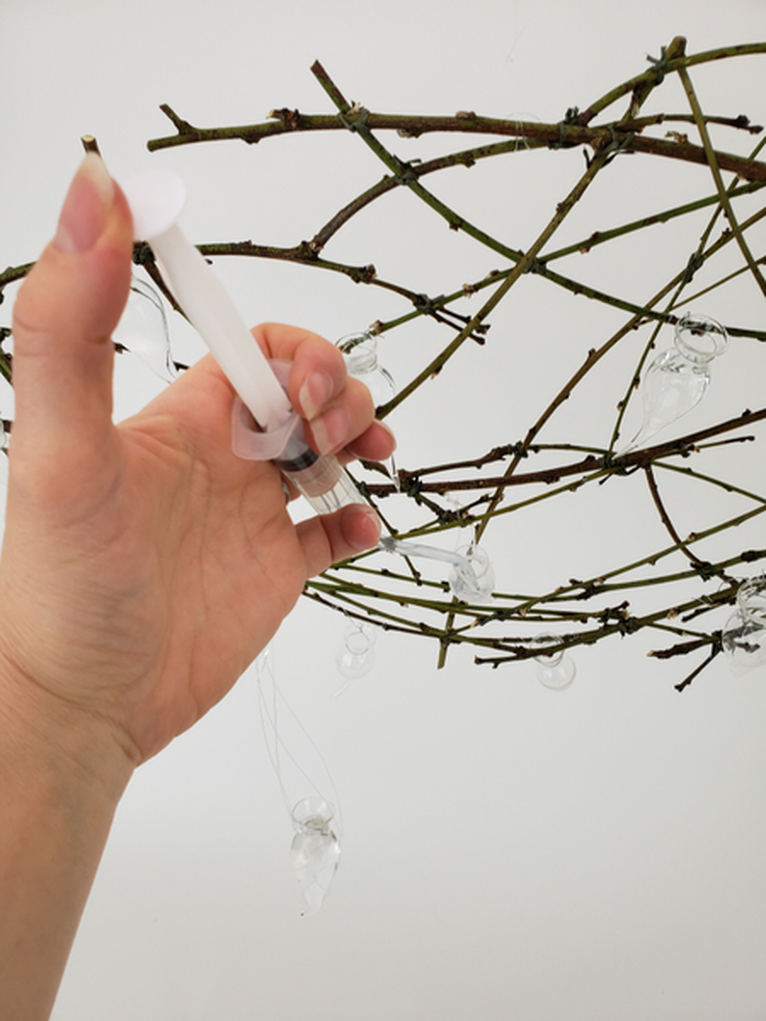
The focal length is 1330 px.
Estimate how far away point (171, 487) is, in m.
0.50
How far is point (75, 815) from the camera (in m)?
0.48
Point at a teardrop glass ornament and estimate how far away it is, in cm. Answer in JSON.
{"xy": [680, 375], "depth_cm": 44.3}
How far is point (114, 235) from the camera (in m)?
0.35
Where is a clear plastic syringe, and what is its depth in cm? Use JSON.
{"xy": [232, 347], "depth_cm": 40.7}
